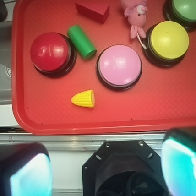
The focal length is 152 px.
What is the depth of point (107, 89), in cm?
29.8
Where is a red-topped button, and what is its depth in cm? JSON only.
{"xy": [52, 54], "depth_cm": 26.3}
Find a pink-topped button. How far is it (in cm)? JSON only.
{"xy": [120, 66], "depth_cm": 26.9}
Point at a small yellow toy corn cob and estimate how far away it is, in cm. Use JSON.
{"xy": [84, 98], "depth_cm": 27.1}
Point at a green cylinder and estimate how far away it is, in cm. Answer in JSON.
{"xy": [81, 41], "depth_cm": 27.1}
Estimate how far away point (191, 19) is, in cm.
27.7
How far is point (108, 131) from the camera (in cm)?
28.5
